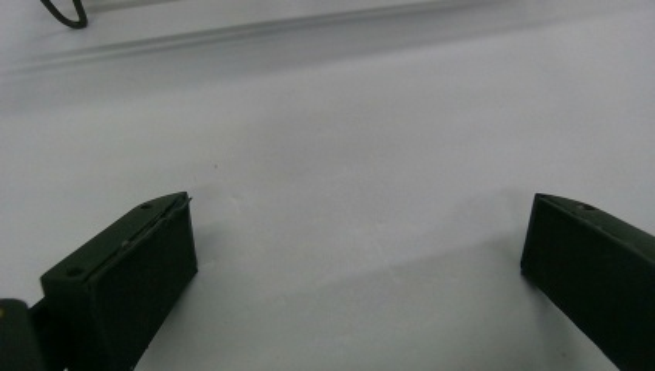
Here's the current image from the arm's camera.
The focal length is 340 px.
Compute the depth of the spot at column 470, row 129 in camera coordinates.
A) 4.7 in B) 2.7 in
A) 4.7 in
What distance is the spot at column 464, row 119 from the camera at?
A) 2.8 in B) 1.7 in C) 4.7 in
C) 4.7 in
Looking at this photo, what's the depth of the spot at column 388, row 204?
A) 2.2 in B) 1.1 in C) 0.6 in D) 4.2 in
D) 4.2 in
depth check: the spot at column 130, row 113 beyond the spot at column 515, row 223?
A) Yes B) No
A) Yes
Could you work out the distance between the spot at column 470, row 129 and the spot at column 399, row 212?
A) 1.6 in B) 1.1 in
A) 1.6 in
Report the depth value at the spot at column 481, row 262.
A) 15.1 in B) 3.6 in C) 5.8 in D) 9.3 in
B) 3.6 in
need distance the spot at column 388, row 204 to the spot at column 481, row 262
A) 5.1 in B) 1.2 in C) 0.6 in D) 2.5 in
B) 1.2 in
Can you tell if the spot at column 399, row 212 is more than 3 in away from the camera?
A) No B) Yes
B) Yes
